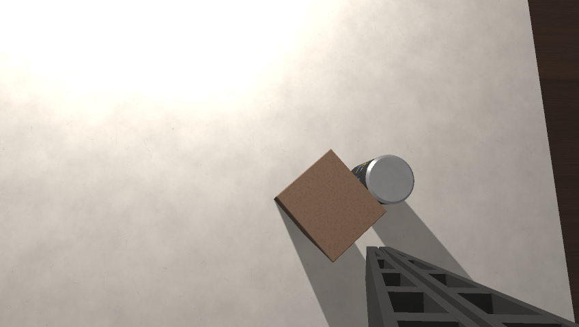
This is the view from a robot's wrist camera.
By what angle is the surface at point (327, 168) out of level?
0°
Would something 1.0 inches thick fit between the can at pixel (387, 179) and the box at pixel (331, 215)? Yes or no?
Yes
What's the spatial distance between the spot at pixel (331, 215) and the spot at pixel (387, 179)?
6.8 inches
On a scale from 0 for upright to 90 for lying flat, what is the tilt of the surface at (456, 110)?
90°
